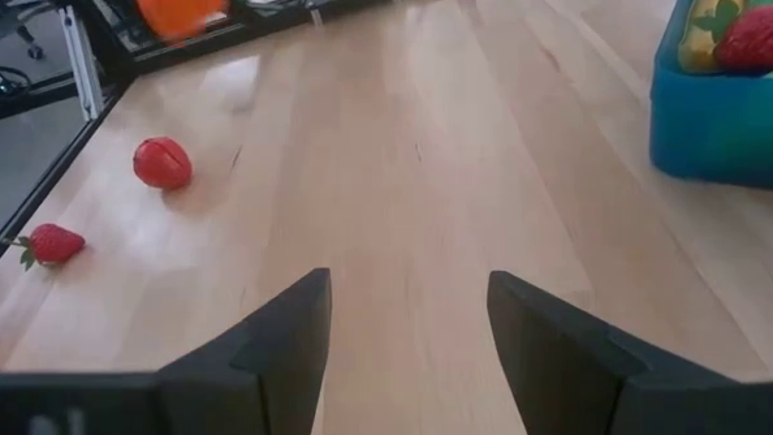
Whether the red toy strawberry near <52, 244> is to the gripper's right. no
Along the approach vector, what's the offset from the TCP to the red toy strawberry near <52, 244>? about 22.1 cm
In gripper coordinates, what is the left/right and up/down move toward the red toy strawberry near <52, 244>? 27.2 cm to the left, then 7.6 cm down
